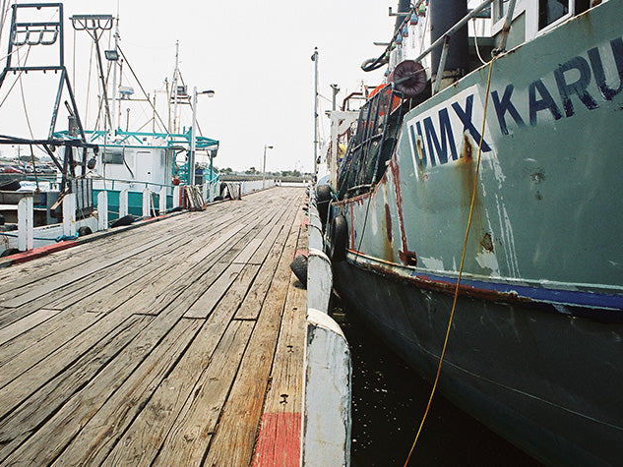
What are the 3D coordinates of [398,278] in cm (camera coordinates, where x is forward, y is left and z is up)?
(401, -79, -41)

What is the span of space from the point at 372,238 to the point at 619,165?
9.19 feet

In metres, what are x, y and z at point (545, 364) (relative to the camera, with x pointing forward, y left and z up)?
(2.62, -1.39, -0.78)

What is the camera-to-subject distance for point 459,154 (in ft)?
9.99

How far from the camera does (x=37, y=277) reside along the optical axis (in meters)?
5.65

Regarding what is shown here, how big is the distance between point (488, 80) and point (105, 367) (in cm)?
327

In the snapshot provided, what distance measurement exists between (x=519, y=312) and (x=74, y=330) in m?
3.59

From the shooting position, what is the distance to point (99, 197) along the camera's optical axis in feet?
31.7

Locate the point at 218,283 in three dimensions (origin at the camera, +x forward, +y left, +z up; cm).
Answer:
(564, 121, -65)

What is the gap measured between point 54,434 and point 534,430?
2.90 m

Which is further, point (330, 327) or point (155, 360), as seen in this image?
point (155, 360)

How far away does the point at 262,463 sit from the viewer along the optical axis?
219cm

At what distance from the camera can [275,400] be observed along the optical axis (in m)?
2.79

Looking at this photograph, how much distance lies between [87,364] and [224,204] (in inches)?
648

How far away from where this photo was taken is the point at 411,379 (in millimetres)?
4849

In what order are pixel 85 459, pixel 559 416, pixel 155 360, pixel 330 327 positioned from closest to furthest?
pixel 330 327 < pixel 85 459 < pixel 559 416 < pixel 155 360

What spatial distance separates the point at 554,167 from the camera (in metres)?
2.41

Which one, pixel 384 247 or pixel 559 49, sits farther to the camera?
pixel 384 247

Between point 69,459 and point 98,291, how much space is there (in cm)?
324

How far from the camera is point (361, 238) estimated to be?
206 inches

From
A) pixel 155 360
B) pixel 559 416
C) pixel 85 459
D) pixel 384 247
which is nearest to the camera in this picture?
pixel 85 459

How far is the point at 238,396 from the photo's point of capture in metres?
2.84

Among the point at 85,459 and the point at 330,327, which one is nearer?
the point at 330,327
